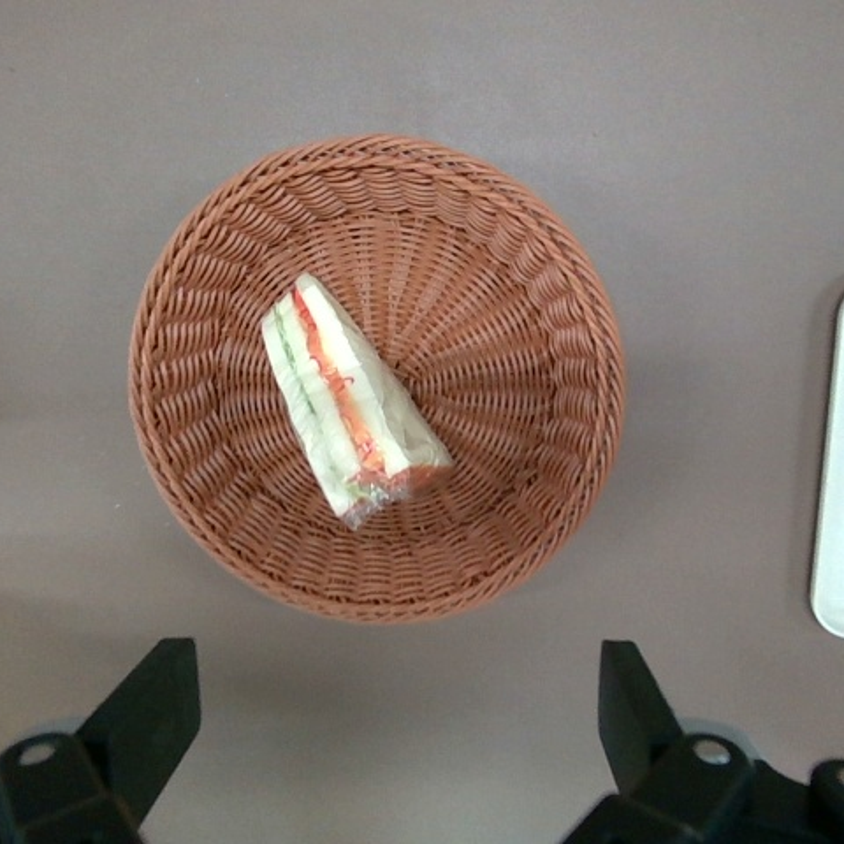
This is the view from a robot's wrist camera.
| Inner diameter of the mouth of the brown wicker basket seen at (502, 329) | 0.272 m |
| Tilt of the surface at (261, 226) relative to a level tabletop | 63 degrees |
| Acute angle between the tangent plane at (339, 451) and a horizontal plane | 46 degrees |
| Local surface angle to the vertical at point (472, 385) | 86 degrees |
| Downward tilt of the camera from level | 76 degrees |
